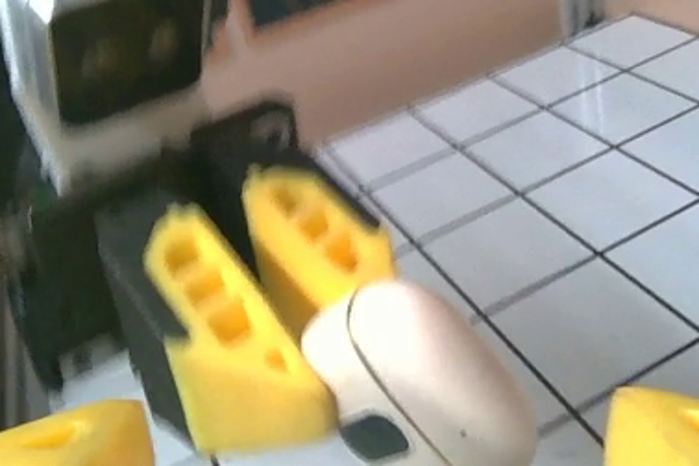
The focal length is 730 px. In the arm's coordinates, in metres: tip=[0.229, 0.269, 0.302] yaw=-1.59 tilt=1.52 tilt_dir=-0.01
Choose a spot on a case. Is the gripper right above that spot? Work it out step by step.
Case: at (429, 392)
Spot straight below the gripper: below the image
Offset right in the image ≈ 0.004 m
Offset up in the image ≈ 0.041 m
Image right, in the arm's axes = (cos(yaw), sin(yaw)) = (cos(-1.59), sin(-1.59)) = (-0.019, -1.000)
Image up, in the arm's axes = (-sin(yaw), cos(yaw)) = (1.000, -0.019)
Move = offset right × image right + offset up × image up = 0.004 × (-0.019, -1.000) + 0.041 × (1.000, -0.019) = (0.041, -0.005) m
Target = tip + move = (0.229, 0.269) + (0.041, -0.005) = (0.270, 0.264) m
Distance to move = √(0.041² + (-0.005)²) = 0.041 m
Lined up (within 0.02 m)? 0.041 ≥ 0.02, so no
